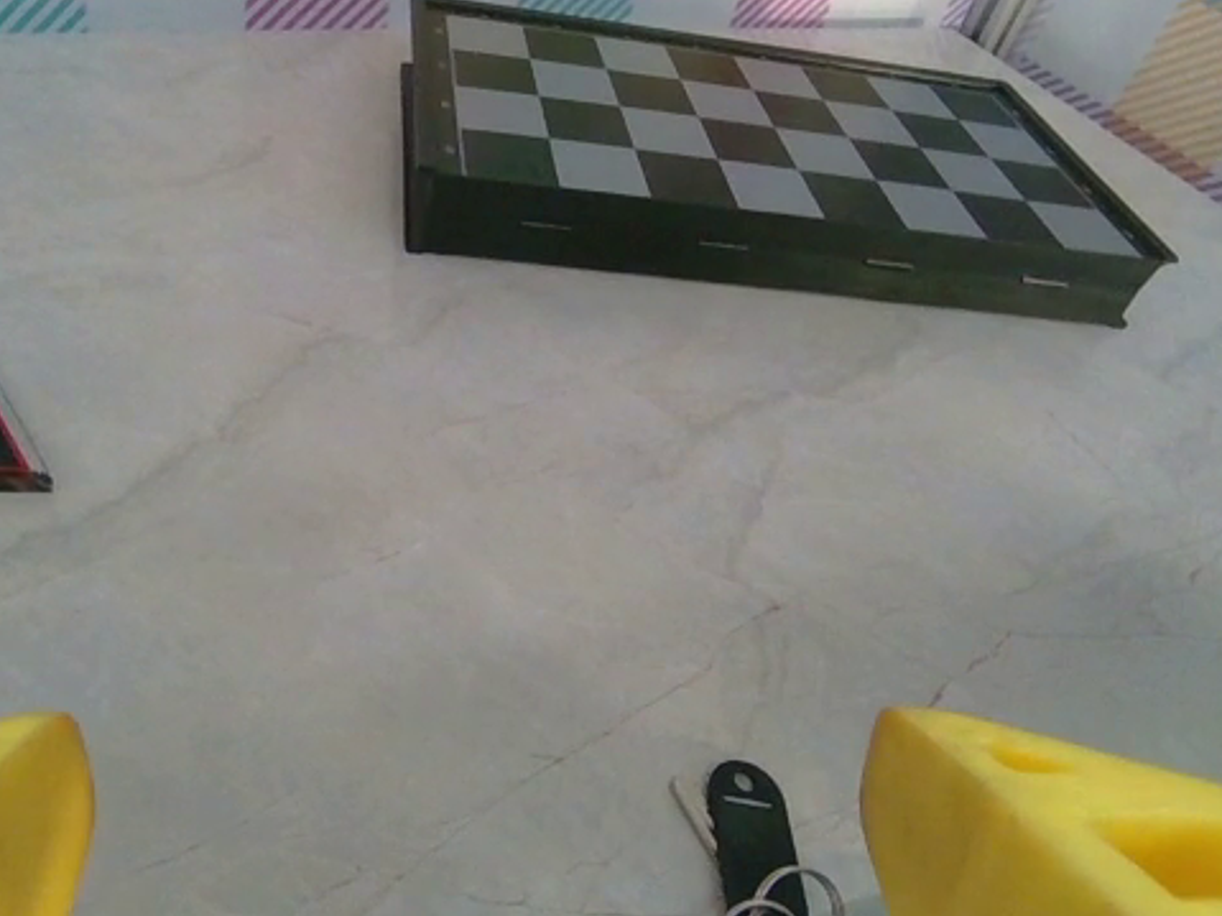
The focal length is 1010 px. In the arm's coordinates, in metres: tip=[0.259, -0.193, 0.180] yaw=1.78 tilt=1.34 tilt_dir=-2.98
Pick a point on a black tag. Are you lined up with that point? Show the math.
Black tag: at (751, 820)
Going straight down, the gripper lands: below the picture
Error right in the picture: about 0.107 m
Error up in the picture: about 0.082 m
Picture right, in the arm's axes = (cos(yaw), sin(yaw)) = (cos(1.78), sin(1.78)) = (-0.208, 0.978)
Picture up, in the arm's axes = (-sin(yaw), cos(yaw)) = (-0.978, -0.208)
Move = error right * picture right + error up * picture up = 0.107 * (-0.208, 0.978) + 0.082 * (-0.978, -0.208) = (-0.102, 0.088) m
Target = tip + move = (0.259, -0.193) + (-0.102, 0.088) = (0.157, -0.105) m
Length of the move = sqrt((-0.102)^2 + 0.088^2) = 0.135 m
Lined up (within 0.02 m)? 0.135 >= 0.02, so no
